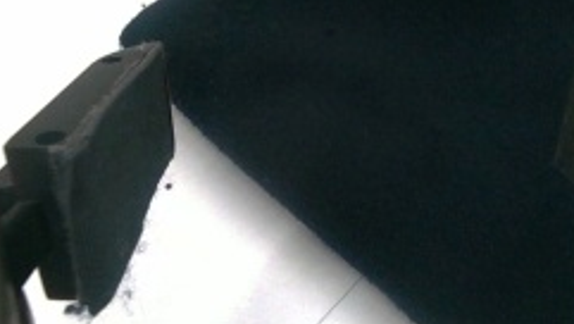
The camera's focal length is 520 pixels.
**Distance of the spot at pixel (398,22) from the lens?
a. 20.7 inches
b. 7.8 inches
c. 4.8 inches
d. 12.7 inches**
b

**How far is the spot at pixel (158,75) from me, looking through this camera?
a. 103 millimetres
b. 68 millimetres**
a

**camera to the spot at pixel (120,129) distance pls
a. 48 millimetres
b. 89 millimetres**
b

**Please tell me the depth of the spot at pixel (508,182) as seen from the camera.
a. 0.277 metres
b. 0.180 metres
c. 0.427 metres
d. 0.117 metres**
b

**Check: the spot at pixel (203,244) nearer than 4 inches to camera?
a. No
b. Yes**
a

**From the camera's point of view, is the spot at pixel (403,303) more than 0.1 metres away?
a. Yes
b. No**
a

